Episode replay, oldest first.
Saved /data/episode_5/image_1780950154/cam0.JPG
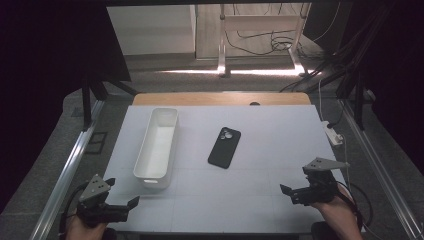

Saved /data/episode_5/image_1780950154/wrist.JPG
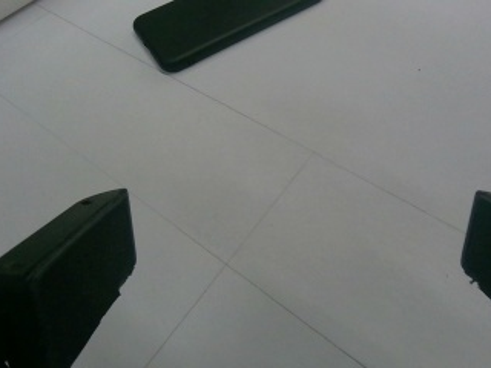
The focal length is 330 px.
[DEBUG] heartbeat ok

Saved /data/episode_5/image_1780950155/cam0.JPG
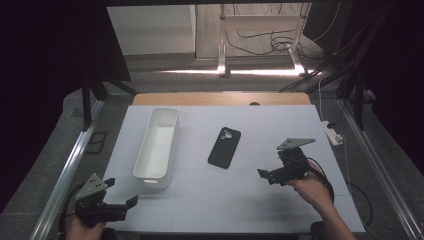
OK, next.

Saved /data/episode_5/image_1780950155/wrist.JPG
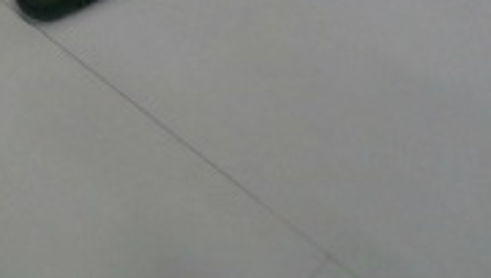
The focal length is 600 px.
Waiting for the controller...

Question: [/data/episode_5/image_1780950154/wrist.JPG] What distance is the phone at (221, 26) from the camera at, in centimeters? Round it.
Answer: 28 centimetres

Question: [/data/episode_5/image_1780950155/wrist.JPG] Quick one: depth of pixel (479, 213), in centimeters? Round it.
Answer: 20 centimetres

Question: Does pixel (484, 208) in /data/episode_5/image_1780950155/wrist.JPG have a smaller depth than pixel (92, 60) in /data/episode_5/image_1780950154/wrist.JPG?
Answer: Yes

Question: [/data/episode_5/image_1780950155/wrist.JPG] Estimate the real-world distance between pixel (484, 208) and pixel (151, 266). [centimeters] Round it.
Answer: 11 centimetres

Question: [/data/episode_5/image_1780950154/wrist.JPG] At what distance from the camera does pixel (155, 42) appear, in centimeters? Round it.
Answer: 28 centimetres

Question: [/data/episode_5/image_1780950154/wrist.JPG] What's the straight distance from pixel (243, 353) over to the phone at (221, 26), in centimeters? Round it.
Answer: 25 centimetres

